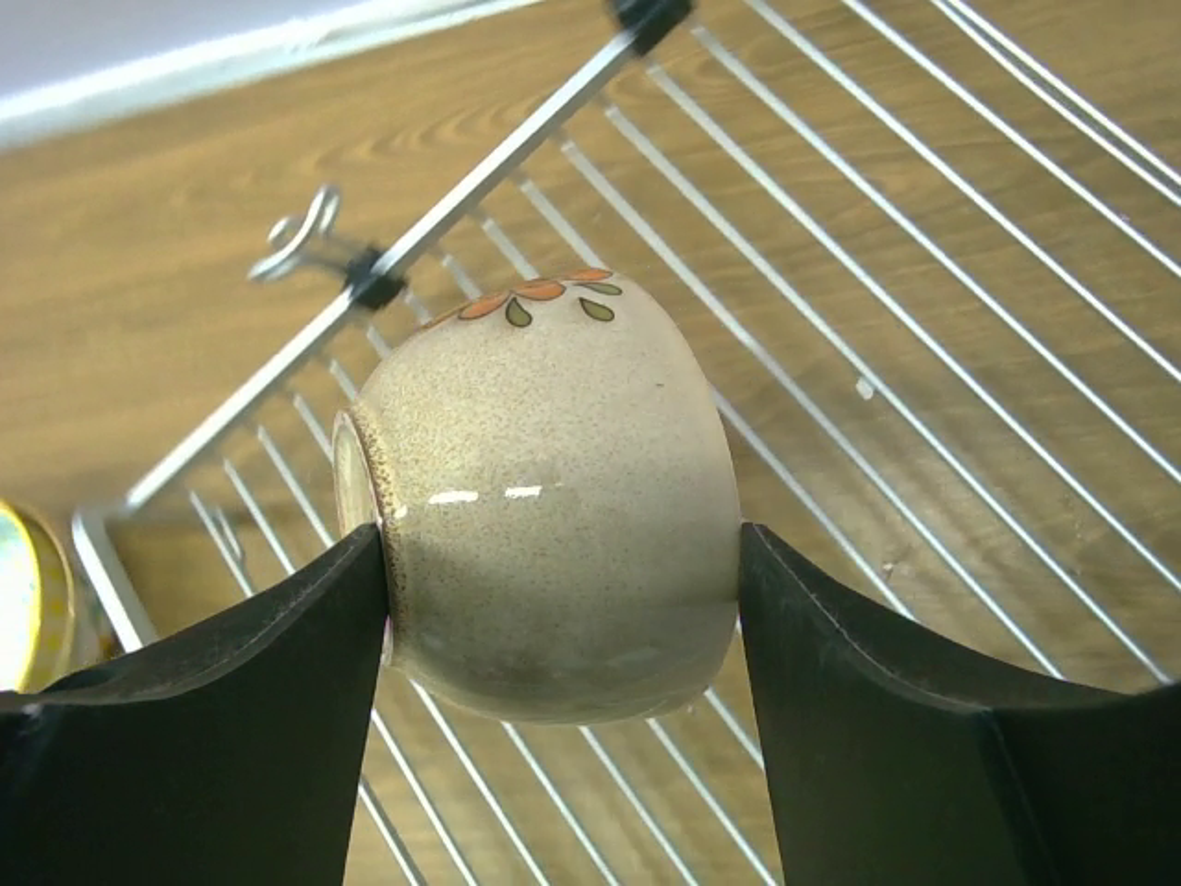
The horizontal direction the dish rack @ 942,370 must move in the image to reach the tan bowl @ 536,453 is left.
Pushing the dish rack @ 942,370 to the tan bowl @ 536,453 moves it, in depth from the camera, closer
